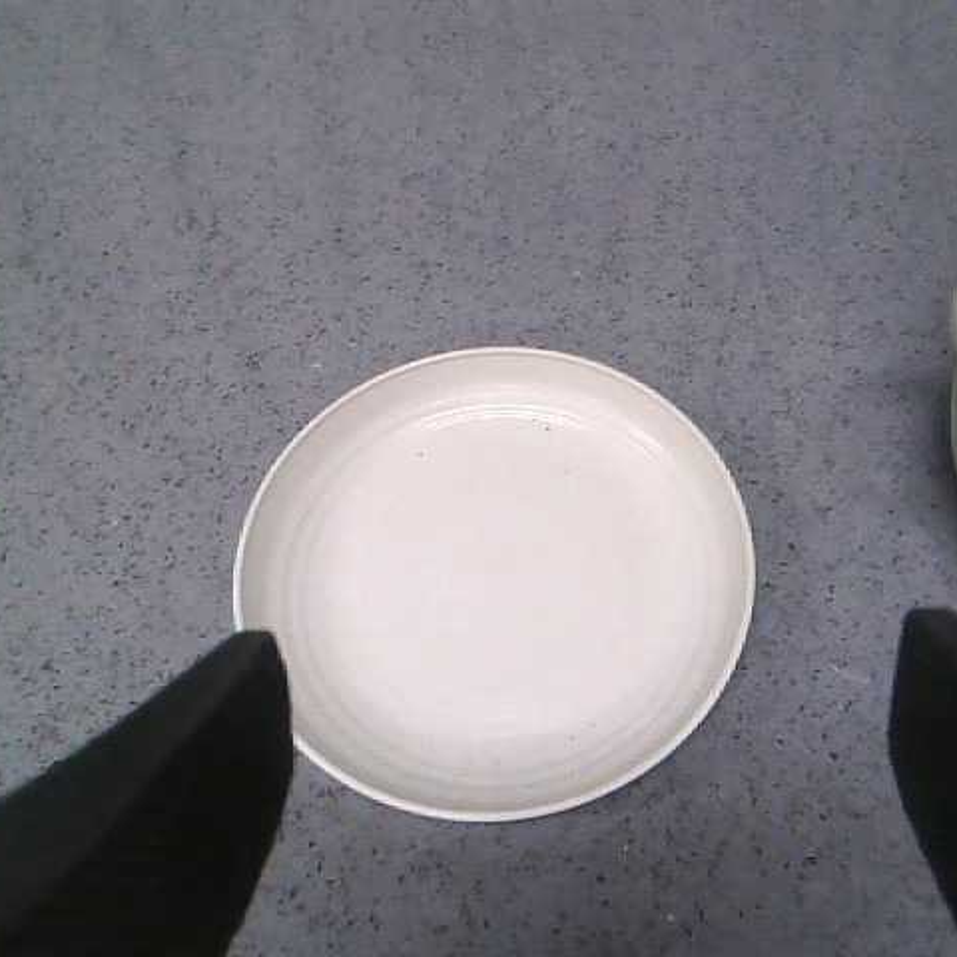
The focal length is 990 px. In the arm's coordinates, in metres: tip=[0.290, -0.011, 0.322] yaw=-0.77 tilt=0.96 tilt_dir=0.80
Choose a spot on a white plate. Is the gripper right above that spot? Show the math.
White plate: at (495, 563)
Where the gripper would land: (567, 946)
Error right in the picture ≈ -0.029 m
Error up in the picture ≈ 0.135 m
Picture right, in the arm's axes = (cos(yaw), sin(yaw)) = (cos(-0.77), sin(-0.77)) = (0.718, -0.696)
Picture up, in the arm's axes = (-sin(yaw), cos(yaw)) = (0.696, 0.718)
Move = error right × picture right + error up × picture up = -0.029 × (0.718, -0.696) + 0.135 × (0.696, 0.718) = (0.073, 0.117) m
New position = tip + move = (0.290, -0.011) + (0.073, 0.117) = (0.363, 0.106) m
Distance to move = √(0.073² + 0.117²) = 0.138 m
Lined up (within 0.02 m)? 0.138 ≥ 0.02, so no
